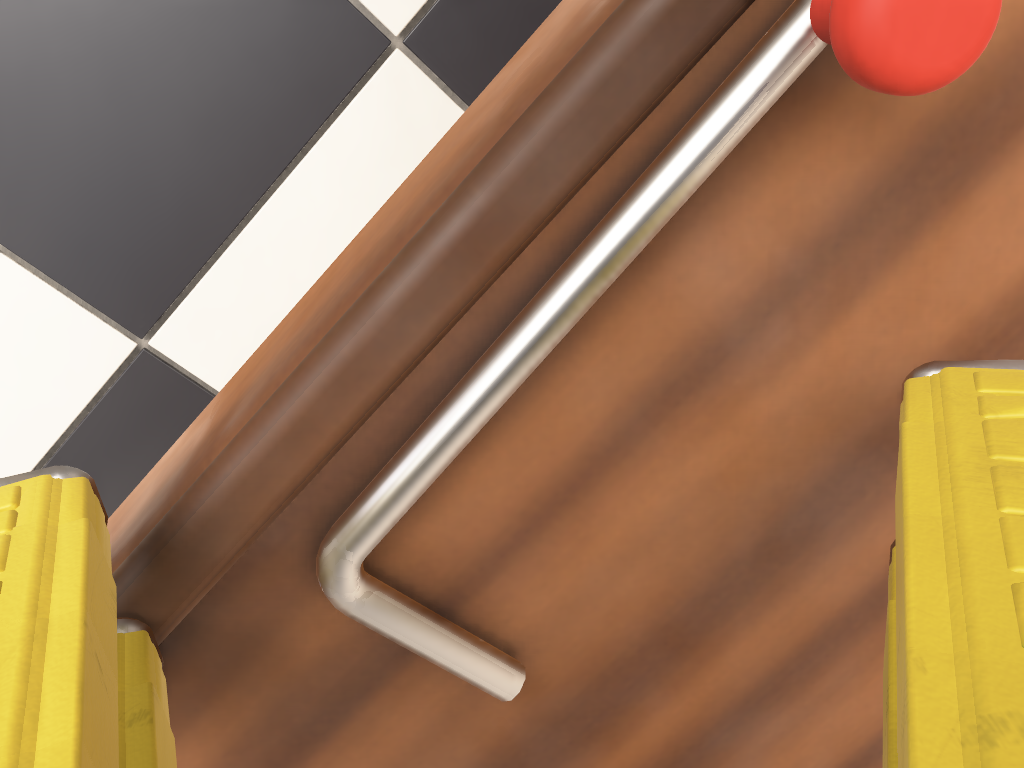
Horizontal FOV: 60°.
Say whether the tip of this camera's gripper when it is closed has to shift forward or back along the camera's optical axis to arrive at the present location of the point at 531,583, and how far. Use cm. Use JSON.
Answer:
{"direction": "forward", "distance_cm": 2.1}

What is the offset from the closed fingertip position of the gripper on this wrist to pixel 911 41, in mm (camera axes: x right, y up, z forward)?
(49, 65, -39)

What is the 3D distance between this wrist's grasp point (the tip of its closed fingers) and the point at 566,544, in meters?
0.023

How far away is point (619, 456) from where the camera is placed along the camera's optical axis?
0.519 feet

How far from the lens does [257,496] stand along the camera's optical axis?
0.145 metres

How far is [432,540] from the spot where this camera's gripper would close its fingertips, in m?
0.019

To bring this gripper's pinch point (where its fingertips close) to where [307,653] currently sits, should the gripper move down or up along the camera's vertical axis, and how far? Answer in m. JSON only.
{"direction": "down", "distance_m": 0.026}

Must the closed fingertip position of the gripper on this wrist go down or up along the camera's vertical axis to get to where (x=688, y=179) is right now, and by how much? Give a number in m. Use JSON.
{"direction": "up", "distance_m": 0.054}

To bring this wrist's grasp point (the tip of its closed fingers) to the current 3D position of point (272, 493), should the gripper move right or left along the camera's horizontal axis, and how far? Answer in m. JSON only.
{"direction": "left", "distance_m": 0.039}

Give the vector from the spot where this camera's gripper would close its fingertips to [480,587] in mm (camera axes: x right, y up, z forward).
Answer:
(-5, -14, 19)

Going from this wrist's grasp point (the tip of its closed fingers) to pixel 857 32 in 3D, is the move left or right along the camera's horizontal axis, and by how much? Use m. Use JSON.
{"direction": "right", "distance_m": 0.042}

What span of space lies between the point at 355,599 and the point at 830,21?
4.45 inches

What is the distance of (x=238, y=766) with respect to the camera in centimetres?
17.0

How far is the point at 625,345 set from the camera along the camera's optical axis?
0.149 meters

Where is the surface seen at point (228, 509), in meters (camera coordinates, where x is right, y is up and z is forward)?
(-0.047, -0.021, 0.145)

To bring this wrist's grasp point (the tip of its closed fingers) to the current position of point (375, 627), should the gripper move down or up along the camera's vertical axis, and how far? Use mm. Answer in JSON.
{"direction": "down", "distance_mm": 19}

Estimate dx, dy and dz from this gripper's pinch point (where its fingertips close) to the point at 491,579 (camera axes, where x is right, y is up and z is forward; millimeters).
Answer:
(-3, -13, 19)

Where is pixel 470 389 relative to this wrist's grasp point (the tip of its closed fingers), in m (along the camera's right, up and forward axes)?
(-0.006, 0.023, -0.005)
